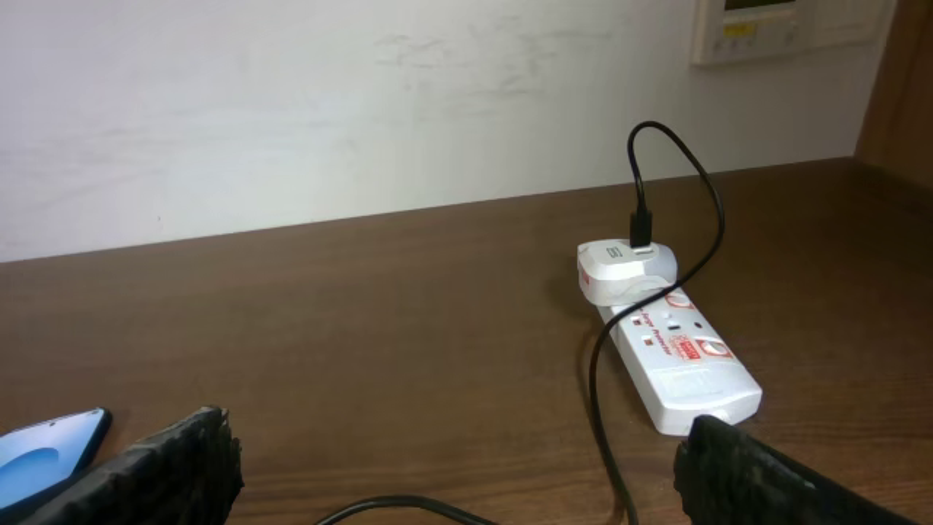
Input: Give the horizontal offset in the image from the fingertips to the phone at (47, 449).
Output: left by 0.285 metres
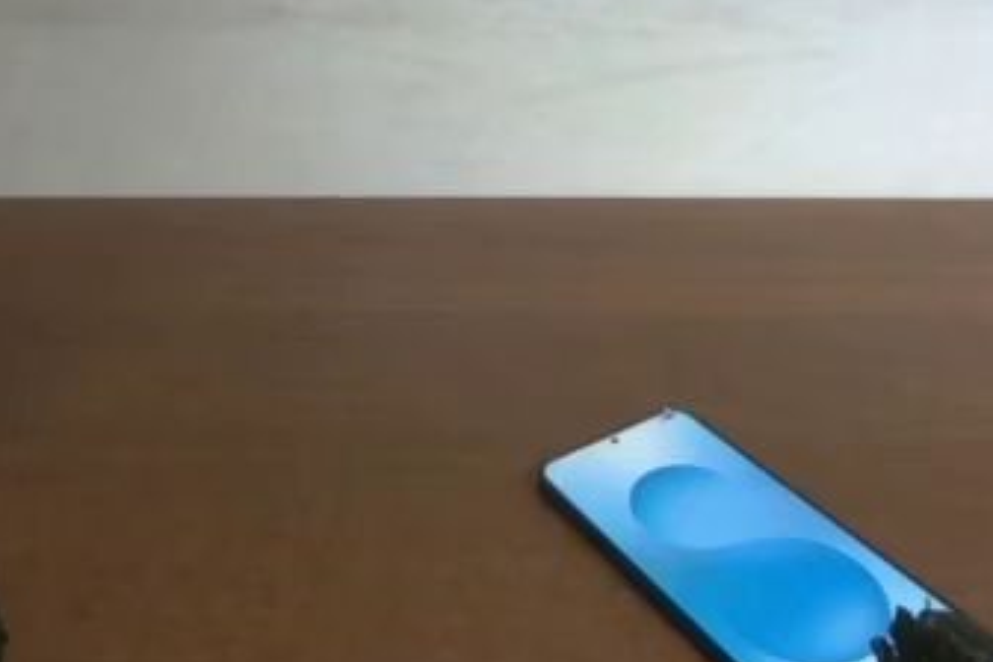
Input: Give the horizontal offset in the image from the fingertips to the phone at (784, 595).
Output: right by 0.109 metres
